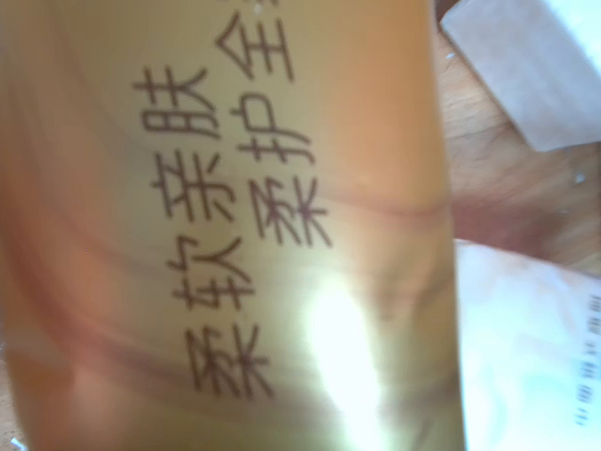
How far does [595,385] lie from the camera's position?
0.500 feet

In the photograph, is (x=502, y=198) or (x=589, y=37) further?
(x=502, y=198)

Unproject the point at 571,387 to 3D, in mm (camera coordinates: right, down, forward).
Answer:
(103, 58, 150)

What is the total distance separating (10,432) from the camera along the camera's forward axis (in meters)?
0.142

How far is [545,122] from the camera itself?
0.194 metres

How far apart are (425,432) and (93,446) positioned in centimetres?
5.8

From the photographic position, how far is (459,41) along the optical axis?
0.197m

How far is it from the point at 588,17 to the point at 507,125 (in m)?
0.062

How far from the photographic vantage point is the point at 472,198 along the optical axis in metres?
0.205

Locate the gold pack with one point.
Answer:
(230,226)

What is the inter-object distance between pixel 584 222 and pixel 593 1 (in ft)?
0.386

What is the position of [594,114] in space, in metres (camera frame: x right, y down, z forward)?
(0.133, -0.049, 0.173)

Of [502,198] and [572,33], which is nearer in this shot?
[572,33]

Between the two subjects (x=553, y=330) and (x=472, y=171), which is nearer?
(x=553, y=330)

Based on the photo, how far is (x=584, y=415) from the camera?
0.151m

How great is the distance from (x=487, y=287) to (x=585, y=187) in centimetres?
13.4

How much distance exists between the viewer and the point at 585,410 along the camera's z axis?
0.496ft

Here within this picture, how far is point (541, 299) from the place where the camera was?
0.479 feet
